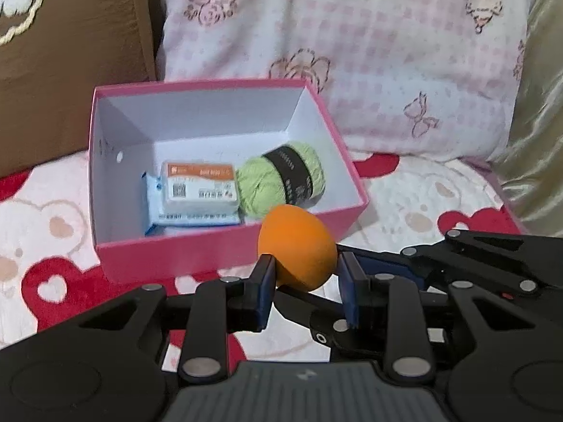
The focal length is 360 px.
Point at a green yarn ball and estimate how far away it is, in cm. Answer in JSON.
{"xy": [275, 181], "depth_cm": 41.4}
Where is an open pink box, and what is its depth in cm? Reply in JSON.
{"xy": [224, 256], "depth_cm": 36.9}
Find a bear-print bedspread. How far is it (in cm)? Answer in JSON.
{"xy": [3, 249], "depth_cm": 31.6}
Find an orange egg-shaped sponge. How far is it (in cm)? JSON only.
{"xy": [297, 247], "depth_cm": 15.4}
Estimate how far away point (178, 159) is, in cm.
47.2
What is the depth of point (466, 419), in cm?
4.5
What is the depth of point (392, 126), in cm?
56.1
